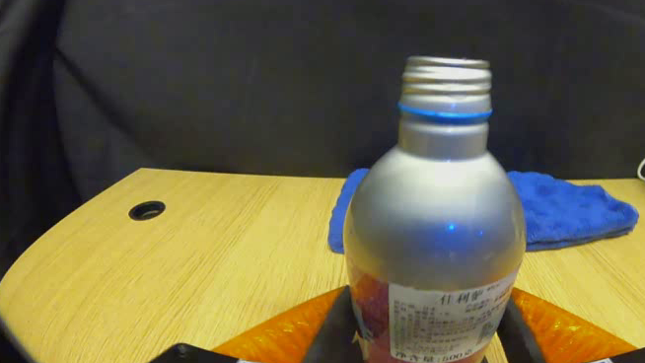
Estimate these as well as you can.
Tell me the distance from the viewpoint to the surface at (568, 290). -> 18.0 centimeters
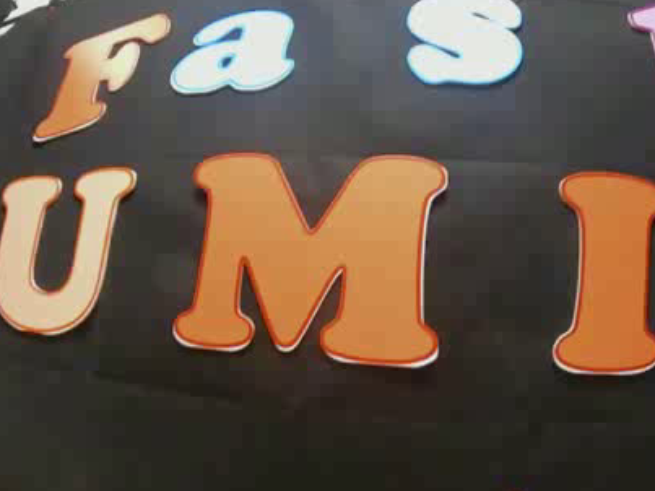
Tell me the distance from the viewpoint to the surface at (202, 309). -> 69.9 centimeters
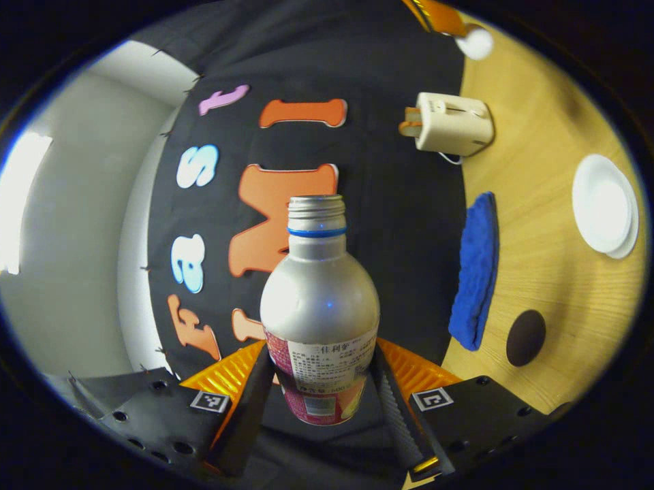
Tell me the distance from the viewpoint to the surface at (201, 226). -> 63.2 centimeters
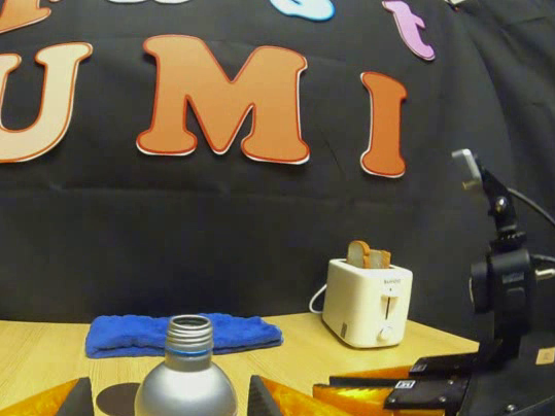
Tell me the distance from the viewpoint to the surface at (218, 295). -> 64.5 centimeters
